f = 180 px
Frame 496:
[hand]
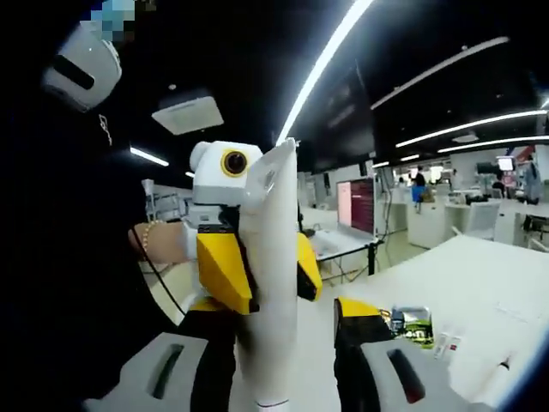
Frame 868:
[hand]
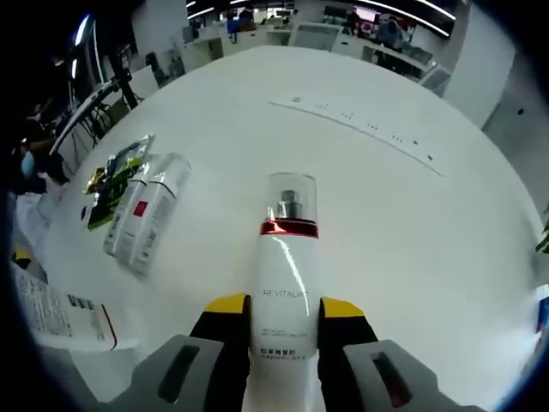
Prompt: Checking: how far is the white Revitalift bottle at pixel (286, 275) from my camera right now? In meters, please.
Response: 0.10 m

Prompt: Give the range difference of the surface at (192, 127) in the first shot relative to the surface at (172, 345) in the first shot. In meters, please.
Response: 2.56 m

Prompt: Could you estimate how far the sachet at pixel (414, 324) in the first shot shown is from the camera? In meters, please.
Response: 0.29 m

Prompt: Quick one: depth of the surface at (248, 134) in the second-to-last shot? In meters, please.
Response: 3.89 m

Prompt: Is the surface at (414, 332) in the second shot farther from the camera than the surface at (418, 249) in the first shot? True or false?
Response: false

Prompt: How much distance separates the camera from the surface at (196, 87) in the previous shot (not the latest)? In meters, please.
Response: 1.82 m

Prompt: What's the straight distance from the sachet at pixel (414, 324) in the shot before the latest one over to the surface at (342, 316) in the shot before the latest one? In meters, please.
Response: 0.42 m

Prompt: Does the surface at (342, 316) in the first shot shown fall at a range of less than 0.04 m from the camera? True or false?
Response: false

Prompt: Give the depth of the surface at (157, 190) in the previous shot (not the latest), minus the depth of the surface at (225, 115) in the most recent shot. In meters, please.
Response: 4.35 m

